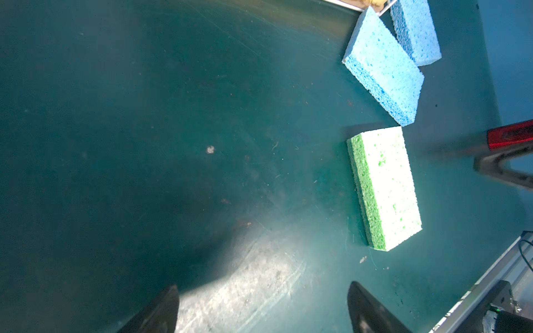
how far is the hand from the blue sponge at x=376, y=59 at the finger tips
Give it in mm.
Something like 250 millimeters.
What move in the gripper's own frame would carry the fingertips to the green sponge at x=376, y=148? Give it in mm.
It needs 116 millimeters right, 32 millimeters up and 119 millimeters forward.
